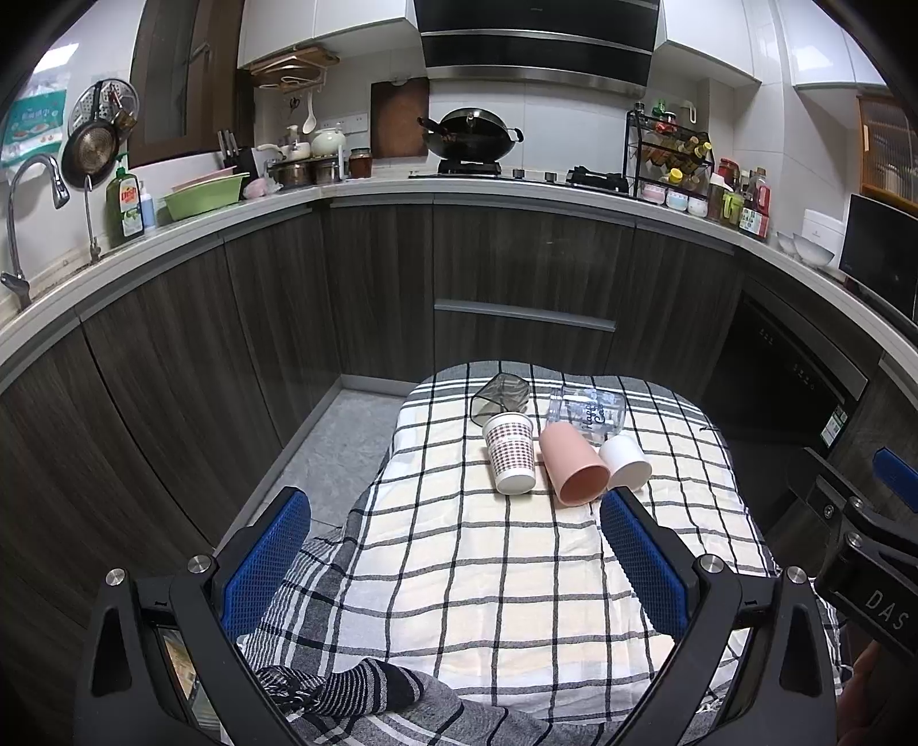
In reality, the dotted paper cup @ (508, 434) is 5.8 cm wide.
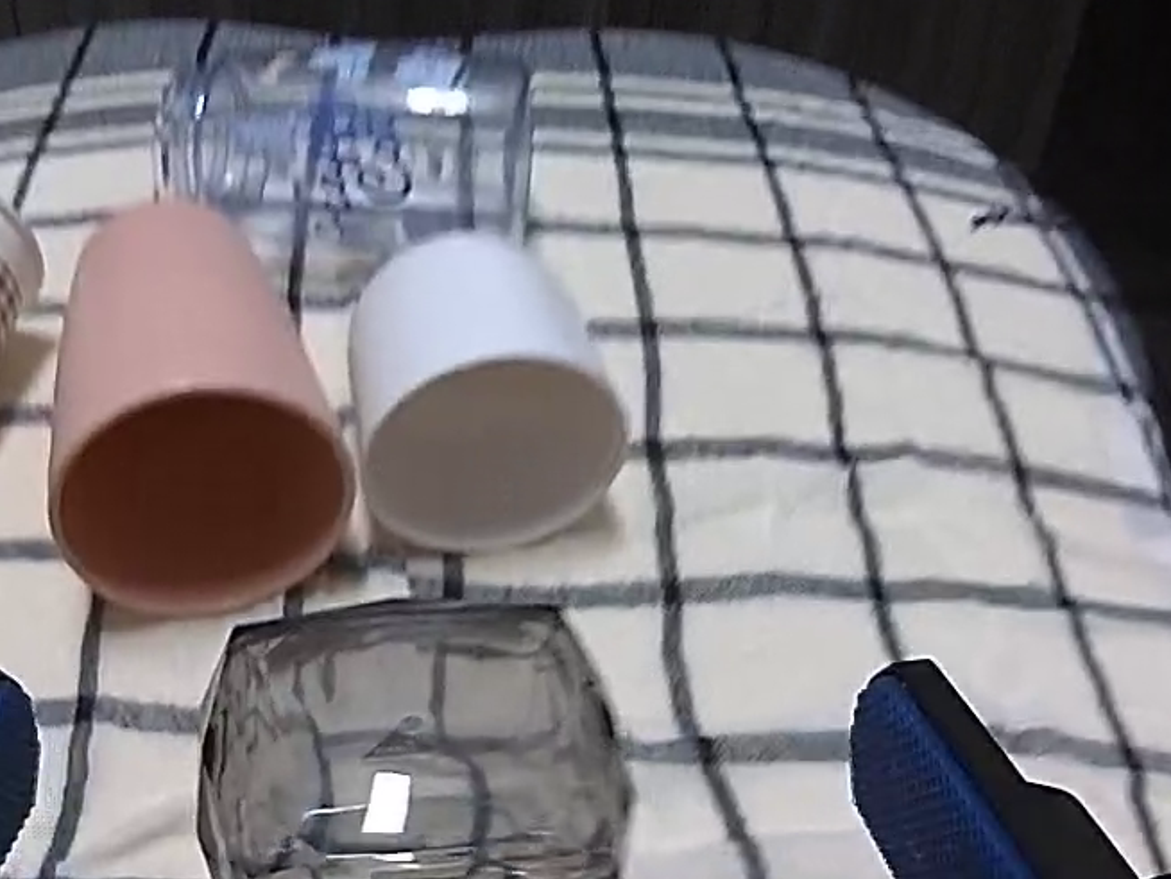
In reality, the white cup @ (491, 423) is 6.0 cm wide.
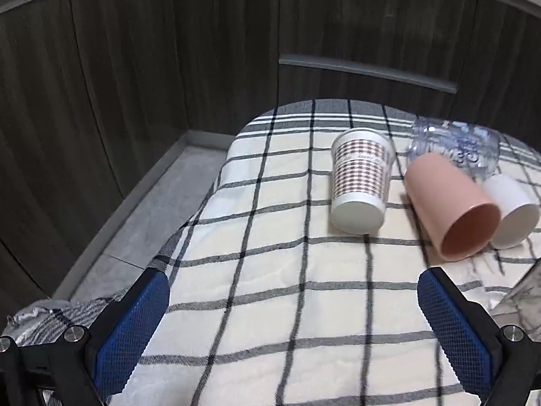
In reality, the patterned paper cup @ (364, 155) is 5.6 cm wide.
